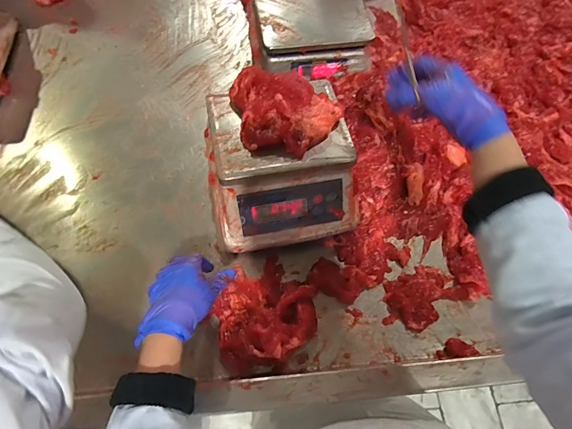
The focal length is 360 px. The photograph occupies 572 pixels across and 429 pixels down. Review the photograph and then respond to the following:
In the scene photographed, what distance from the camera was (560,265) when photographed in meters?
0.322

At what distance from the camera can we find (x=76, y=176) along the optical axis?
0.670 m

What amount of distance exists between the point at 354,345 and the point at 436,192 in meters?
0.323

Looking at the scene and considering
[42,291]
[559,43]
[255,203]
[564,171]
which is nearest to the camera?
[42,291]

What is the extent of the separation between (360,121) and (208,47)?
0.401 m

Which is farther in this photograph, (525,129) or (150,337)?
(525,129)

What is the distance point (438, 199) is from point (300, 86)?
339mm

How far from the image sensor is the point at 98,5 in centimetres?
85.6

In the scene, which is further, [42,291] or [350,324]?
[350,324]

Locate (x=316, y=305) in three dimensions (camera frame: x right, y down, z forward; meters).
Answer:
(0.051, 0.149, 0.584)

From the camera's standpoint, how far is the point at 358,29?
2.346 ft

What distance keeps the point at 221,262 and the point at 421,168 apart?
0.398 meters

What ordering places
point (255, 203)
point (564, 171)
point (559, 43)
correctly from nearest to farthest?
point (255, 203) → point (564, 171) → point (559, 43)

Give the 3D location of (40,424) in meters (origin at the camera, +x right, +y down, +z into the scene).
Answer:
(-0.196, 0.168, 0.284)

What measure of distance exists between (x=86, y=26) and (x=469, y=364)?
102.8cm

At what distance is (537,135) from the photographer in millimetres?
628

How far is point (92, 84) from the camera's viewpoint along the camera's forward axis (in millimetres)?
766

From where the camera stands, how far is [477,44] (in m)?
0.767

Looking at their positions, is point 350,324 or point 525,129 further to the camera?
point 525,129

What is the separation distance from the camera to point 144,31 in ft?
2.707

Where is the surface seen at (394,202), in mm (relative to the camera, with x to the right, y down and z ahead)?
(200, -22, 657)

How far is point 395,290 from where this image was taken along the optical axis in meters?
0.578

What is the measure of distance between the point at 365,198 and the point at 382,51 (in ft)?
1.201
